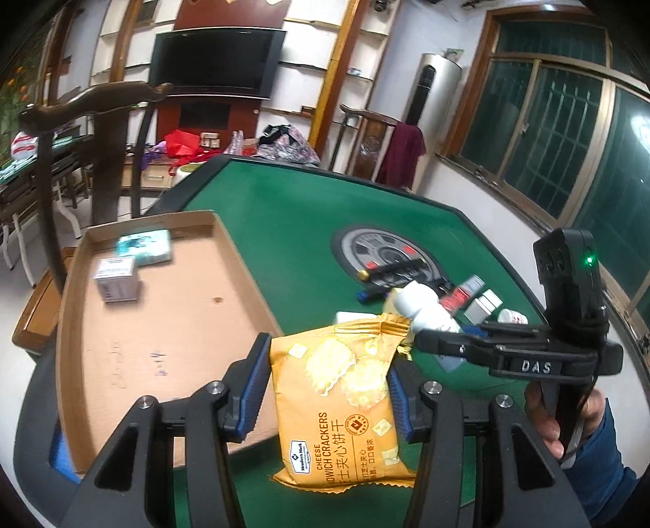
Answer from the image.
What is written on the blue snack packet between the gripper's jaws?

The packet is orange-yellow, not blue; it reads "Walnut Chinese Pecan".

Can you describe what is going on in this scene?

A black gripper is holding up a packaged snack over a green-topped table, where there is a cardboard tray and a cluster of bottles and markers. Another hand-held device is visible on the right with a person's hand on it. Behind the table are chairs, shelves with a television, and large windows.

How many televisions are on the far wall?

Just one.

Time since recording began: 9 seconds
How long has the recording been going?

9 seconds.

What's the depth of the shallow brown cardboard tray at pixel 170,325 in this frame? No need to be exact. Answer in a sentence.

That's 8 inches.

